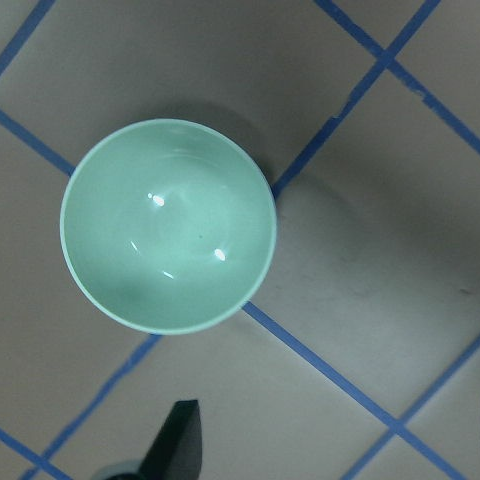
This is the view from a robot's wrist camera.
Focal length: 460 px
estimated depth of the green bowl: 39 cm.
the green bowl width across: 15 cm.
